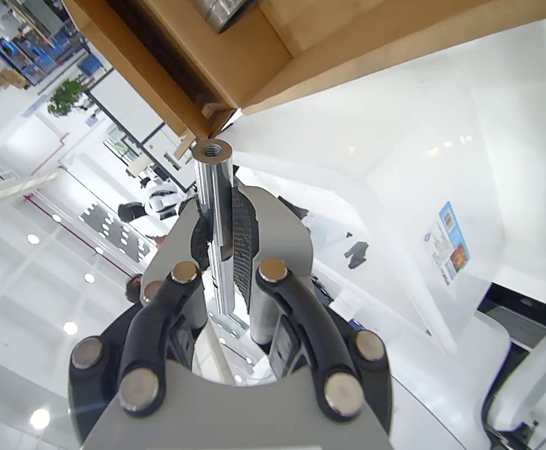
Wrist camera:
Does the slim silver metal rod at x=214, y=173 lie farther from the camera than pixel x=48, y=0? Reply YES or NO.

NO

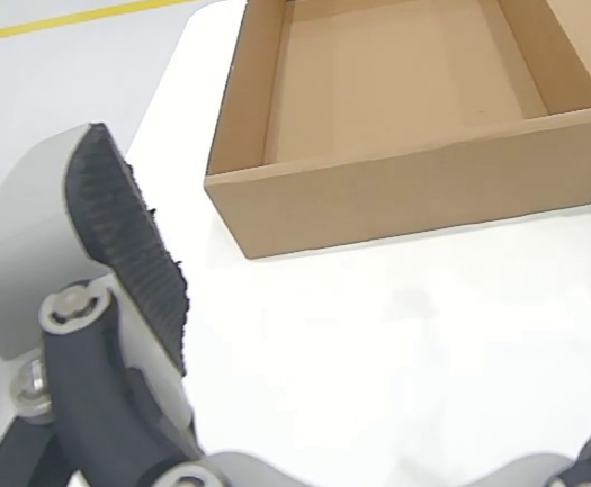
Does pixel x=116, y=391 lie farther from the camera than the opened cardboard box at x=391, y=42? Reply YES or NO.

NO

